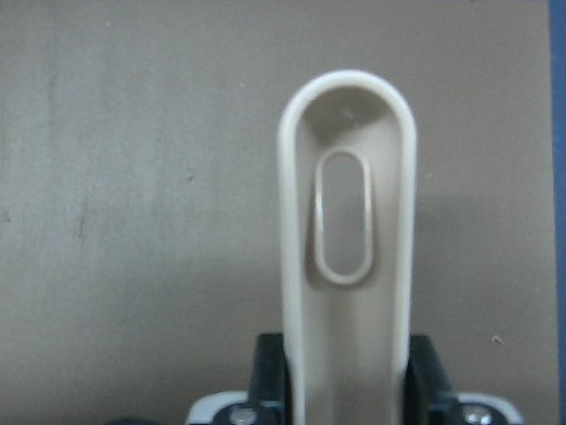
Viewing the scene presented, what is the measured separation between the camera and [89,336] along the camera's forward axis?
21.5 centimetres

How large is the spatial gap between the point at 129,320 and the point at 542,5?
19.1cm

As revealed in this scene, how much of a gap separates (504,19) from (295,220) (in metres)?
0.133

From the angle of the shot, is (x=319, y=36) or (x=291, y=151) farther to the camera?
(x=319, y=36)

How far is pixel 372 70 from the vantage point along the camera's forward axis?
221 millimetres

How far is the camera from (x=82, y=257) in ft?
0.716

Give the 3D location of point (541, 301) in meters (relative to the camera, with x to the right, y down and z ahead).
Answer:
(0.093, 0.032, 0.210)

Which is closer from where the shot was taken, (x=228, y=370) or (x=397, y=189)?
(x=397, y=189)

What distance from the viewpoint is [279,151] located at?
14.2 centimetres

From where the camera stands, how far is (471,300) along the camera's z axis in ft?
0.693

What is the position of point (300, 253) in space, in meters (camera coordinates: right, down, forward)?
(0.004, 0.010, 0.148)

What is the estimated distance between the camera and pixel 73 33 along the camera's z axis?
0.743 ft

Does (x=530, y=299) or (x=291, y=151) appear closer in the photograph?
(x=291, y=151)

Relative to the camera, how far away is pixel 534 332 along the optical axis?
0.209 meters

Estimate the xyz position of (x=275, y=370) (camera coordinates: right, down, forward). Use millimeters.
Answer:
(-2, 35, 131)

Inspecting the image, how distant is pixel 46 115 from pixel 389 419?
6.40 inches

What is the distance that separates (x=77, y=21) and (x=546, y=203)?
185 millimetres

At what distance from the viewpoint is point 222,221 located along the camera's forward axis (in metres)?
0.217

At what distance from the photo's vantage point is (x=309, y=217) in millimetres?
160

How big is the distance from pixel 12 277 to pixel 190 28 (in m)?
0.112

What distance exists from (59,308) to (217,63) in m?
0.106
